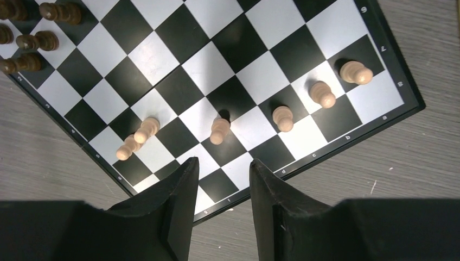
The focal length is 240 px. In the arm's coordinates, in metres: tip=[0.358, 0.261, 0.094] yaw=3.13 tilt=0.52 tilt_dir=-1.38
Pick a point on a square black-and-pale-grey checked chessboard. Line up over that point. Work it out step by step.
Square black-and-pale-grey checked chessboard: at (181, 62)
Going straight down, the gripper lands at: (230, 131)
Error right in the picture ~ -0.041 m
Error up in the picture ~ 0.057 m
Picture right, in the arm's axes = (cos(yaw), sin(yaw)) = (cos(3.13), sin(3.13)) = (-1.000, 0.012)
Picture up, in the arm's axes = (-sin(yaw), cos(yaw)) = (-0.012, -1.000)
Move = error right * picture right + error up * picture up = -0.041 * (-1.000, 0.012) + 0.057 * (-0.012, -1.000) = (0.040, -0.057) m
Target = tip + move = (0.358, 0.261) + (0.040, -0.057) = (0.398, 0.204) m
Length of the move = sqrt(0.040**2 + (-0.057)**2) = 0.070 m
Lined up before moving (within 0.02 m)? 0.070 >= 0.02, so no
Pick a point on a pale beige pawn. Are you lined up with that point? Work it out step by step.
Pale beige pawn: at (357, 74)
Going straight down, the gripper lands at: (230, 131)
Error right in the picture ~ 0.086 m
Error up in the picture ~ 0.051 m
Picture right, in the arm's axes = (cos(yaw), sin(yaw)) = (cos(3.13), sin(3.13)) = (-1.000, 0.012)
Picture up, in the arm's axes = (-sin(yaw), cos(yaw)) = (-0.012, -1.000)
Move = error right * picture right + error up * picture up = 0.086 * (-1.000, 0.012) + 0.051 * (-0.012, -1.000) = (-0.087, -0.050) m
Target = tip + move = (0.358, 0.261) + (-0.087, -0.050) = (0.271, 0.211) m
Length of the move = sqrt((-0.087)**2 + (-0.050)**2) = 0.100 m
Lined up (within 0.02 m)? 0.100 >= 0.02, so no
